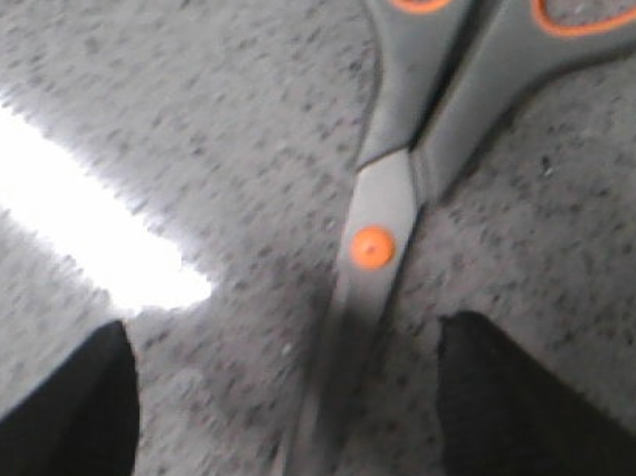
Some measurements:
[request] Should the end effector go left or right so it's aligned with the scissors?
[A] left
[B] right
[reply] [B]
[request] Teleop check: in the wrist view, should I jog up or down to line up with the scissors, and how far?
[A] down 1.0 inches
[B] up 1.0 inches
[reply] [B]
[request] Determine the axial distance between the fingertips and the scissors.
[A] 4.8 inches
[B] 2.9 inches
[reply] [B]
